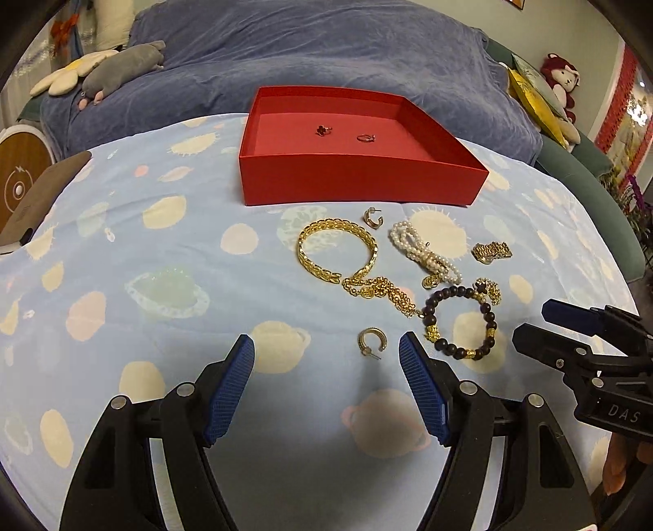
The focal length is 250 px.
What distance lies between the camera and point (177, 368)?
0.122 meters

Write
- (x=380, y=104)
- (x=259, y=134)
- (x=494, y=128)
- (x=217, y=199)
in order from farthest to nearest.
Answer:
(x=494, y=128), (x=380, y=104), (x=259, y=134), (x=217, y=199)

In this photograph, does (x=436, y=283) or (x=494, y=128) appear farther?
(x=494, y=128)

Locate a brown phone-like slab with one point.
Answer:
(36, 200)

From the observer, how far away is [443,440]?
0.060m

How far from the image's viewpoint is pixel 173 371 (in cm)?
12.0

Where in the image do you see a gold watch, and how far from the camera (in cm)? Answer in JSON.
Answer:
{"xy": [491, 251], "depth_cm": 20.8}

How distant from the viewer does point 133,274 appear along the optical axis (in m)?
0.150

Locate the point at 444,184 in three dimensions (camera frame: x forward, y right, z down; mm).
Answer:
(217, 113, -87)

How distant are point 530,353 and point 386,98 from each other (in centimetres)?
40.7

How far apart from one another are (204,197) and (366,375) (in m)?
0.197

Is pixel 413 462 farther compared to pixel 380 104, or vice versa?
pixel 380 104

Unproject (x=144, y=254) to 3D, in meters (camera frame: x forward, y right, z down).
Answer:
(0.161, -0.144, -0.016)

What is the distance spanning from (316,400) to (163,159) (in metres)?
0.309

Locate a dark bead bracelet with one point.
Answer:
(460, 320)

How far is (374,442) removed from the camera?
11.3 centimetres

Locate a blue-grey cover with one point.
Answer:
[326,53]

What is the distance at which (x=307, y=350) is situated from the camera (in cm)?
14.1

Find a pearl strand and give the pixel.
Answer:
(424, 253)

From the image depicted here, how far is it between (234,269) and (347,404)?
113 mm

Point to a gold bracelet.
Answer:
(337,253)

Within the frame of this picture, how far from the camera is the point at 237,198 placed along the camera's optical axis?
20.8cm

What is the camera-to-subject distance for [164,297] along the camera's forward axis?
0.145 metres
